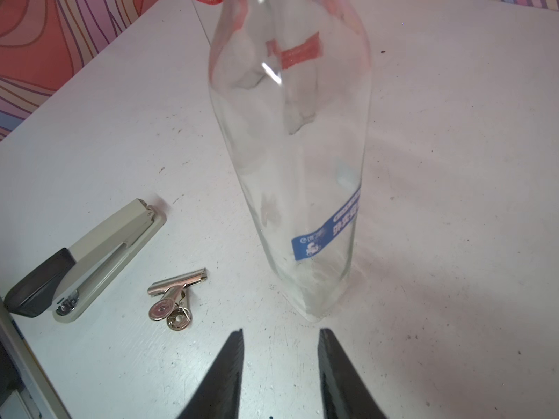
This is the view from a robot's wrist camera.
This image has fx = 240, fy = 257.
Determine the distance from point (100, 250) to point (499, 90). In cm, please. 50.4 cm
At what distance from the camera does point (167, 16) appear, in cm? 49.0 cm
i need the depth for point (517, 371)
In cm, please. 18.7 cm
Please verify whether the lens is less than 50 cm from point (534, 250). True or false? true
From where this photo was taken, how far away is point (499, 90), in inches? 11.5 in
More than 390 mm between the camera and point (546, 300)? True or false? false
